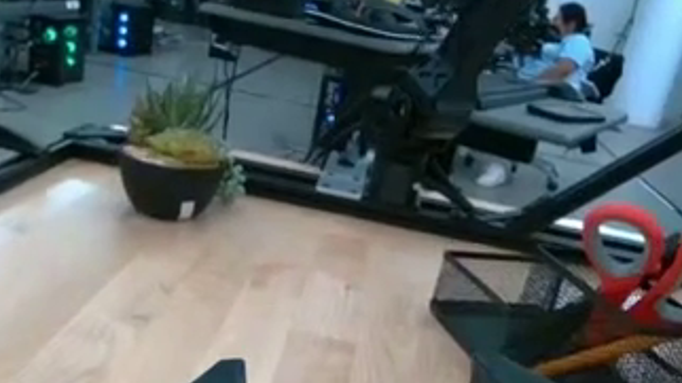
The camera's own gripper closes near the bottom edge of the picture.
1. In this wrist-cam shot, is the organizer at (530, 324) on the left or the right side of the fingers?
right
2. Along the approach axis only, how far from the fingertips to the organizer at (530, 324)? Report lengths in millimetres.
313mm
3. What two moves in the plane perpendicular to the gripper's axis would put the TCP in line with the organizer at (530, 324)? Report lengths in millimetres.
right 147mm, down 140mm
